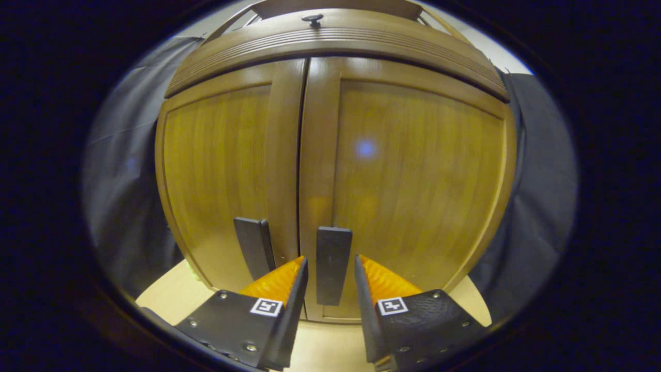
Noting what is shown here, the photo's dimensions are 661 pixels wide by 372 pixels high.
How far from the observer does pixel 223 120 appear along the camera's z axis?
147mm

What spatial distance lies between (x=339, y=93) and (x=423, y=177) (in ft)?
0.40

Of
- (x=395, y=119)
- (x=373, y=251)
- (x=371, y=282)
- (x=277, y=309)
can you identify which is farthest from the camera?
(x=373, y=251)

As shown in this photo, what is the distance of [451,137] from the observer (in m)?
0.13

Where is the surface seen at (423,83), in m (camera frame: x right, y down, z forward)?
(0.090, -0.118, 0.112)

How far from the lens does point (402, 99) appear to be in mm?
124

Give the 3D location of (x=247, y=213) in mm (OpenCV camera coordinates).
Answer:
(-101, 32, 181)

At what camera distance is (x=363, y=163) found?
5.90 inches

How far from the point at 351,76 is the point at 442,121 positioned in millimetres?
102

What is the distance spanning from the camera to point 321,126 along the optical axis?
139 mm

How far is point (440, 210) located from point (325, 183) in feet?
0.44

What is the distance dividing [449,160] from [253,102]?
0.707ft

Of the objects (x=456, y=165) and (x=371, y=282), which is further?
(x=456, y=165)

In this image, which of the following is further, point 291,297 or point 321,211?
point 321,211

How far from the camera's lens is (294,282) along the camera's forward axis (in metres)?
0.10

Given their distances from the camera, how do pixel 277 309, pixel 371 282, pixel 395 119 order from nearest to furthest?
pixel 277 309
pixel 371 282
pixel 395 119

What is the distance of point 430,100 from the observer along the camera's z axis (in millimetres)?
120

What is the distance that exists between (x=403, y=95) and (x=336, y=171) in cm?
10.8

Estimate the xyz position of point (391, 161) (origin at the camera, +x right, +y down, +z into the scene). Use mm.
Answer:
(56, -30, 147)

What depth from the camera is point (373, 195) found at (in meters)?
0.16

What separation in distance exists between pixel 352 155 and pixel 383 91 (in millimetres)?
78

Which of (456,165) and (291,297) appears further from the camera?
(456,165)

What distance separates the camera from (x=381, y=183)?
155 mm
